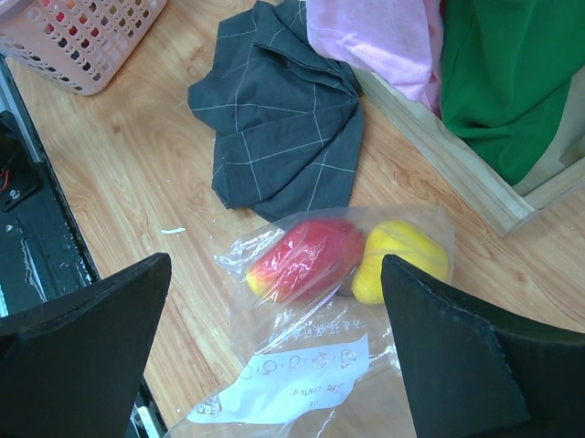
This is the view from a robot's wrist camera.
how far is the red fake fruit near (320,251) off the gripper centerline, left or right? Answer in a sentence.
The left/right gap between the gripper fingers and the red fake fruit near (320,251) measures 3.3 centimeters to the right.
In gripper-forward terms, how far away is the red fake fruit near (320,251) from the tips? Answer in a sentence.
Depth-wise, along the approach, the red fake fruit near (320,251) lies in front of the fingers by 9.8 centimeters.
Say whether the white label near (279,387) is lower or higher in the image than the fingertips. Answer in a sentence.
In the image, the white label near (279,387) appears lower than the fingertips.
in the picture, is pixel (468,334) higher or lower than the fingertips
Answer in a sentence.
In the picture, pixel (468,334) appears lower than the fingertips.
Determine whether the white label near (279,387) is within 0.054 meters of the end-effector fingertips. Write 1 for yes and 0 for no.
0
